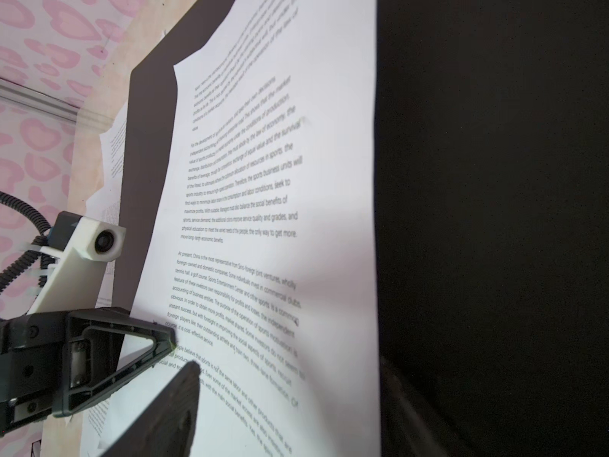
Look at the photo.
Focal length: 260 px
1. Okay, point column 154, row 226 versus point column 227, row 429: which one's closer to the camera?
point column 227, row 429
2. How far off is point column 428, row 122 from whoever took this picture?
9.6 cm
3. How much distance separates the camera from point column 151, row 371?
20.2 cm
4. Find the real distance, not the image one, between point column 445, row 373 and point column 227, row 429.
12.4 cm
5. Depth of point column 198, row 330 minus depth of point column 445, row 373?
8.2 cm
